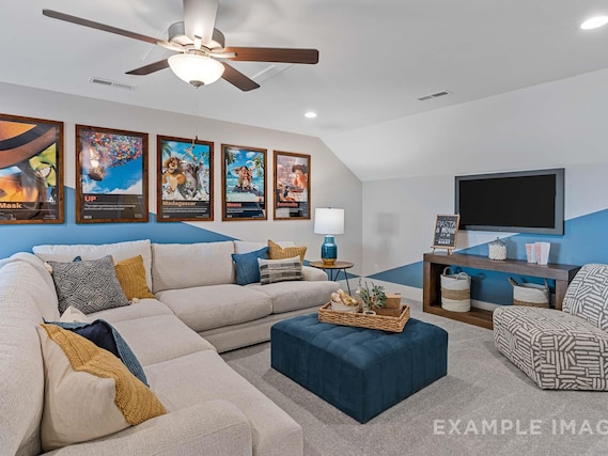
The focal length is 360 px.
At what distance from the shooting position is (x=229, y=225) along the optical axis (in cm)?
458

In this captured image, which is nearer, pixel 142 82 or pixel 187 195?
pixel 142 82

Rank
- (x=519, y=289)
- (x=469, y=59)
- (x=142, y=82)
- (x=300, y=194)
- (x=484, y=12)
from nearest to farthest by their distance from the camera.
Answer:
(x=484, y=12)
(x=469, y=59)
(x=142, y=82)
(x=519, y=289)
(x=300, y=194)

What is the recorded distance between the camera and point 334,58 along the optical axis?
2636mm

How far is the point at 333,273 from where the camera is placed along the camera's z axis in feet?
18.0

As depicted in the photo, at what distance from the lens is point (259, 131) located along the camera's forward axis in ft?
15.6

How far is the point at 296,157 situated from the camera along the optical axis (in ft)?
16.9

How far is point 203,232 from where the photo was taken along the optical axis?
173 inches

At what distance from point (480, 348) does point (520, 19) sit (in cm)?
267

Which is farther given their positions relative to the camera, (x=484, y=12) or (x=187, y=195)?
(x=187, y=195)

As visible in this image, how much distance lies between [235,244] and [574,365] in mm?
3328

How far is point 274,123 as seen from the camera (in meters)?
4.57

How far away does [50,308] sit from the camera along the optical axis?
2127mm

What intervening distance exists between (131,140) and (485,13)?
3.42m

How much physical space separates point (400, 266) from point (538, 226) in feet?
6.34

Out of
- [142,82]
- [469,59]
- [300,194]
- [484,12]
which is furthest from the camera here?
[300,194]

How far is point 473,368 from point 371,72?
254 cm

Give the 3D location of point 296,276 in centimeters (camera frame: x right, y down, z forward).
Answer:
(-8, 54, 402)

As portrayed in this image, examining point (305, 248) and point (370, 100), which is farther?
point (305, 248)

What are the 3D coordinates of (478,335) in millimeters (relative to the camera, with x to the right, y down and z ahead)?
(1782, 1104, 3657)

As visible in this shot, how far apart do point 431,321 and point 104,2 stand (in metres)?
4.07

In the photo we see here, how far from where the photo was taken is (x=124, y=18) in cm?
211

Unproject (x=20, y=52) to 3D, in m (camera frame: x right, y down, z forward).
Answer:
(-2.02, -1.25, 2.59)
